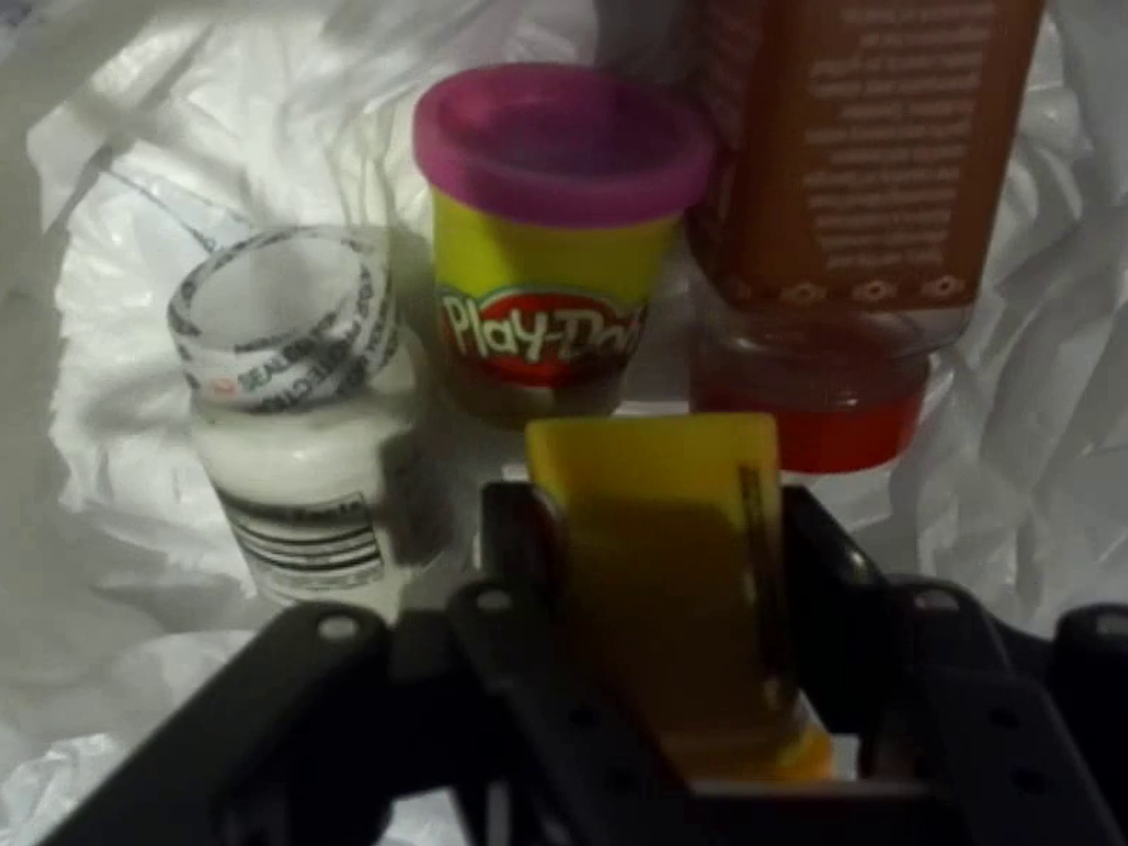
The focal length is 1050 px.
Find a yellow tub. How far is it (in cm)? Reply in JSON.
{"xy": [669, 574], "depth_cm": 14.8}
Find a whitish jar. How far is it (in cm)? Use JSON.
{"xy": [307, 460], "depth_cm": 17.7}
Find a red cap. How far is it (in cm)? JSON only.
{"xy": [842, 435], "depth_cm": 19.5}
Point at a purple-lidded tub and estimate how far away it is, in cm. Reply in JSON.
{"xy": [563, 156], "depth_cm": 16.8}
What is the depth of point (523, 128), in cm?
17.3
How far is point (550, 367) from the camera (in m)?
0.179
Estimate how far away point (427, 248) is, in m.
0.208
